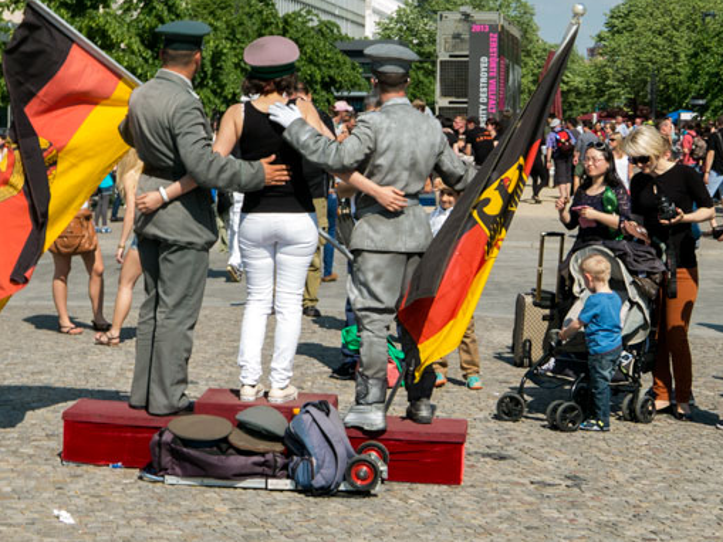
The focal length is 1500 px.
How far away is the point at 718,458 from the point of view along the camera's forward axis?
28.2ft

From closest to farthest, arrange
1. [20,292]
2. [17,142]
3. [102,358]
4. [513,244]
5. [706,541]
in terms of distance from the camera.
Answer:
[706,541]
[17,142]
[102,358]
[20,292]
[513,244]

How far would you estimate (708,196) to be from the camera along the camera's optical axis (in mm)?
9811

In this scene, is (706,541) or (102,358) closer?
(706,541)

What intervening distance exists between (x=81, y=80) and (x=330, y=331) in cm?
546

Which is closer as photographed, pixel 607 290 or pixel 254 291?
pixel 254 291

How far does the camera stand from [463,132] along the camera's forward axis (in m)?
32.0

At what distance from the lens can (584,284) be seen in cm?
977

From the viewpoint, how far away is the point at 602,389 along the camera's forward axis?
30.4 ft

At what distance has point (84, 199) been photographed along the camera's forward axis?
851 cm

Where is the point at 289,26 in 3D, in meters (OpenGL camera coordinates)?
(-3.01, 10.19, -62.18)

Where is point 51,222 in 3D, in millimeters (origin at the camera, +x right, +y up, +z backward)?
(-1712, 271, -8240)

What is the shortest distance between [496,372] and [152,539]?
5.33m

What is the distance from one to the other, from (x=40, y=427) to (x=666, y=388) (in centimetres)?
411

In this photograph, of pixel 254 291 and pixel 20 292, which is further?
pixel 20 292

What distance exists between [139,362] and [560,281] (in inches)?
130

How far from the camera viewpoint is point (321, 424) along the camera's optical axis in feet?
24.1

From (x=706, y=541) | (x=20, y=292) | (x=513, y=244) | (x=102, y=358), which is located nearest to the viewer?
(x=706, y=541)

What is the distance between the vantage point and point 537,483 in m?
7.81

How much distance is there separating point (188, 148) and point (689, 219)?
3644mm

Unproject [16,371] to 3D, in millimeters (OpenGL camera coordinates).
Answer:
(-2496, -725, -10779)

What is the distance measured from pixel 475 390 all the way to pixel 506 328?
3362 mm

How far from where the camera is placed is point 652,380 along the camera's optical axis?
10.5 m
